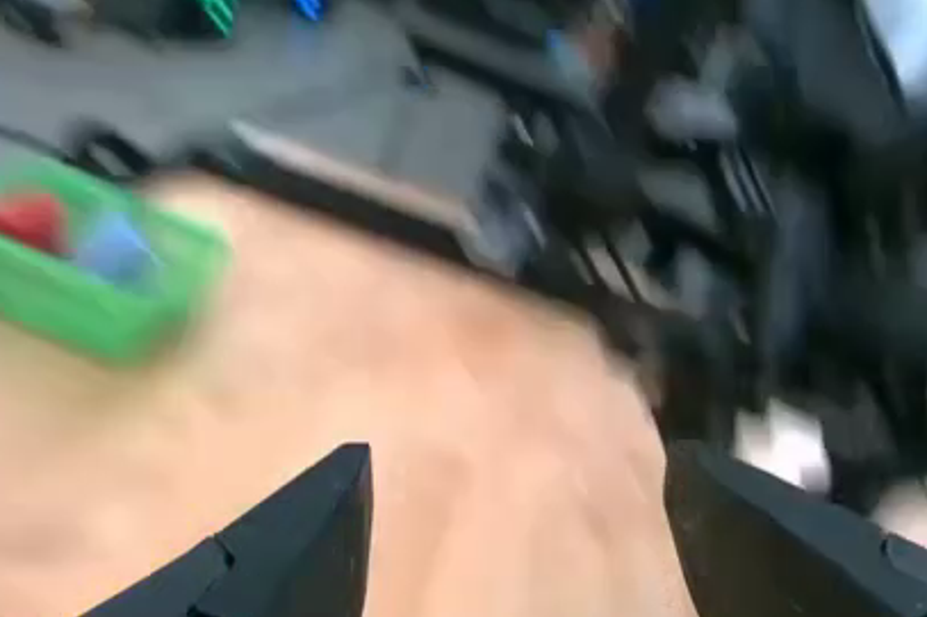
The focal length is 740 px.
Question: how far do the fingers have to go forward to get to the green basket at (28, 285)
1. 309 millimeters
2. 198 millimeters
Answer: 1. 309 millimeters

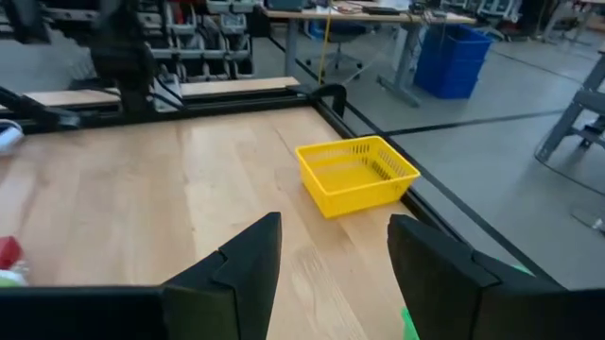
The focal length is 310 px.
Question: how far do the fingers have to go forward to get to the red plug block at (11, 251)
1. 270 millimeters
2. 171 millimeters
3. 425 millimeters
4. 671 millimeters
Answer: 2. 171 millimeters

